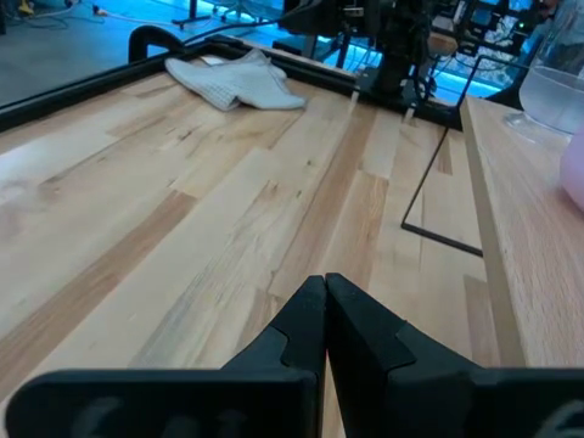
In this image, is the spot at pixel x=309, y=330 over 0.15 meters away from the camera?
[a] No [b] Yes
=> a
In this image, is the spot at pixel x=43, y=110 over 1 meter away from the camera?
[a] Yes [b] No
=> b
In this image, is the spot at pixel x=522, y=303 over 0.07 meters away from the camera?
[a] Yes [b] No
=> a
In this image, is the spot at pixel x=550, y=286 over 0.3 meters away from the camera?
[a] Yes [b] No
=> b
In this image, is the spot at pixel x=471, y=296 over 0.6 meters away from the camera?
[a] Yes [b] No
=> b
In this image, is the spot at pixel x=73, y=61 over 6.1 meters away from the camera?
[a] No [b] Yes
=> a
